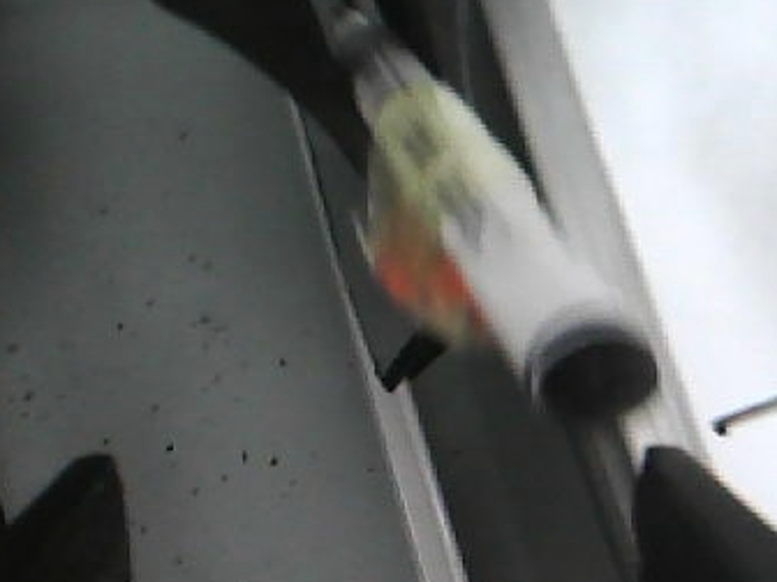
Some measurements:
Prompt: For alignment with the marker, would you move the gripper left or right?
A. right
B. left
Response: A

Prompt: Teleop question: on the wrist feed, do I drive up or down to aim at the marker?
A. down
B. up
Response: B

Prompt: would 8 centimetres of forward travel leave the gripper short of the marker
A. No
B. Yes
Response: A

